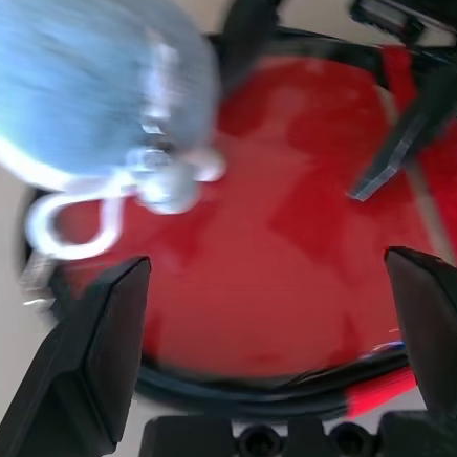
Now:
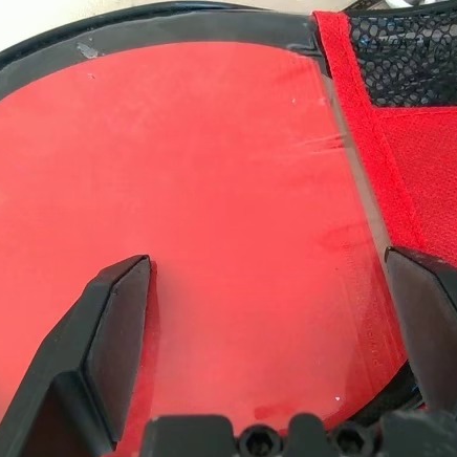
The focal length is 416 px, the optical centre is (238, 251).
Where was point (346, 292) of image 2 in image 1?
hidden
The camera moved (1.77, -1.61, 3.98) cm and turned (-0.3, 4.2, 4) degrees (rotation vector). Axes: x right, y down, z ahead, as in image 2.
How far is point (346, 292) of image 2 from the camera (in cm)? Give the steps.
Same point in image 1: hidden, so can't triangulate
Depth by eye ≈ 13.0 cm
